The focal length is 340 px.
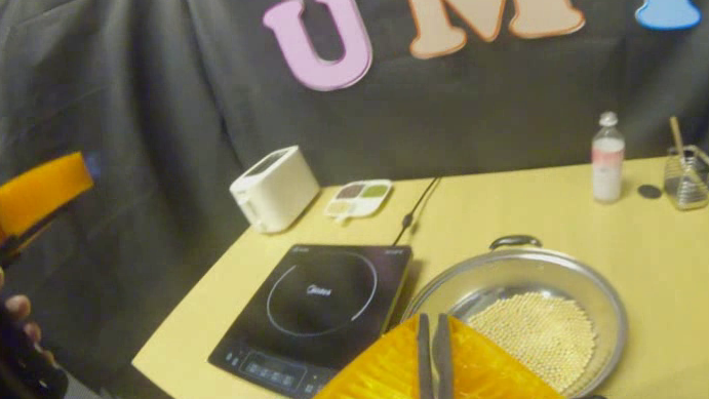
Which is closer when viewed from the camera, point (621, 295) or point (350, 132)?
point (621, 295)

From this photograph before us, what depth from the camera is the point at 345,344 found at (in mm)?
386

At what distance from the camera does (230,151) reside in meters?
0.91

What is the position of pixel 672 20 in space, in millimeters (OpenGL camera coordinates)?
(609, 417, -322)

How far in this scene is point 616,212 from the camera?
468 mm

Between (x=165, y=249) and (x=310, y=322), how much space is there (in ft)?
2.23

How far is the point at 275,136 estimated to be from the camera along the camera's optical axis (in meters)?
0.87

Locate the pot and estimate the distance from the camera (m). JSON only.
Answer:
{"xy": [536, 318], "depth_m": 0.367}

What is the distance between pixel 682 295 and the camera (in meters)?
0.26

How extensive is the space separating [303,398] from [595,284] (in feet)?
1.28

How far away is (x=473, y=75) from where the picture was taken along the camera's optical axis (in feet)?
2.01

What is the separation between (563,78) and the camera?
530 mm

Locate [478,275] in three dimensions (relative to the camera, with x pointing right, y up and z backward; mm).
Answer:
(167, -122, -421)

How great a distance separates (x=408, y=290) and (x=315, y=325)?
0.566ft

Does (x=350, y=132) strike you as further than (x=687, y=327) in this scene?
Yes

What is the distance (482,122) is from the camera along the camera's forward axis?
67.1 centimetres

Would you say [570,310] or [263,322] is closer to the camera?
[570,310]

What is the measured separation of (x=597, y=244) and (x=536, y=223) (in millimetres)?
132
